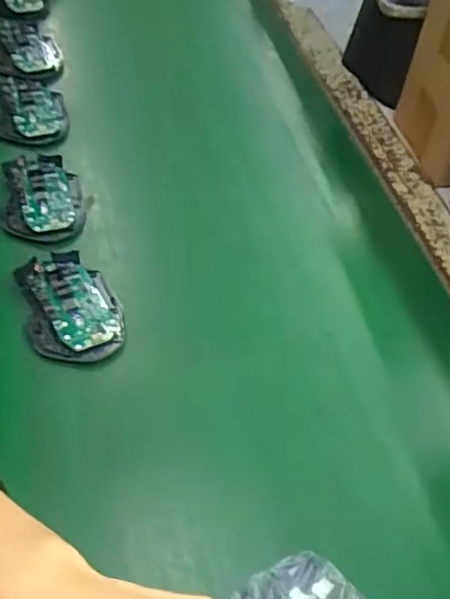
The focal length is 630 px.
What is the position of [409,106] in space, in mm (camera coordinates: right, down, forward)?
(209, -216, 754)

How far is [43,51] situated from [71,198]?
343 mm

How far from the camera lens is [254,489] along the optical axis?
693 millimetres

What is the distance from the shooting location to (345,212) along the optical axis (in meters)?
0.702

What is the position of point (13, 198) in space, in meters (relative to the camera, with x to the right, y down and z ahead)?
(-0.211, -0.098, 0.653)

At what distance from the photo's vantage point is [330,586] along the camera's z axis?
0.362 m

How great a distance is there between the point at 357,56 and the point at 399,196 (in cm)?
28.7

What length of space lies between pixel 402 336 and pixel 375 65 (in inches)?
17.44

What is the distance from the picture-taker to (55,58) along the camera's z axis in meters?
0.892

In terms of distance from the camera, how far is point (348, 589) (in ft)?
1.160

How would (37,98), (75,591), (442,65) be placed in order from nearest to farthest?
1. (75,591)
2. (442,65)
3. (37,98)

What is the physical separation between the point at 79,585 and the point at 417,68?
2.158 ft

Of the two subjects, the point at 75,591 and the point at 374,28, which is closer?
the point at 75,591

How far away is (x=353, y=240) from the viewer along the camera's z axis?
27.01 inches

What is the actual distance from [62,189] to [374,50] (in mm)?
452

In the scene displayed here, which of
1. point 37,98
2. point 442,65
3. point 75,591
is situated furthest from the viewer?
point 37,98

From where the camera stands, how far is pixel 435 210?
2.145 feet

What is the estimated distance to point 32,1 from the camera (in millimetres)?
1023

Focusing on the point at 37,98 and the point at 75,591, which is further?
the point at 37,98

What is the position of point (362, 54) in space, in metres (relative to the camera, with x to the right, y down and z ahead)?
(0.178, -0.312, 0.869)

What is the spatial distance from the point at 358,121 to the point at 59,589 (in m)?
0.666

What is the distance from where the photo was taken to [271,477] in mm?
682
